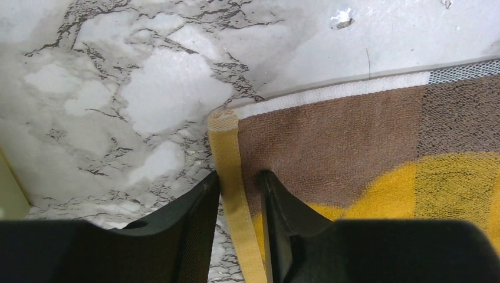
<question>What is the lateral distance, with direction, from the gripper tips to the towel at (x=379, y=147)? Round it.</question>
<answer>8 centimeters to the right.</answer>
<question>What's the camera's distance to the towel? Round it.</question>
<answer>Approx. 14 centimeters.</answer>
